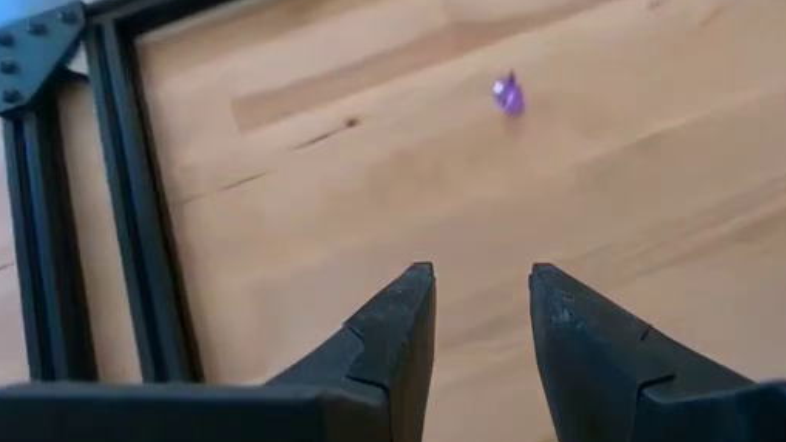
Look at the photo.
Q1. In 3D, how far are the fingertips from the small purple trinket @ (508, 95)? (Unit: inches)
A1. 7.8

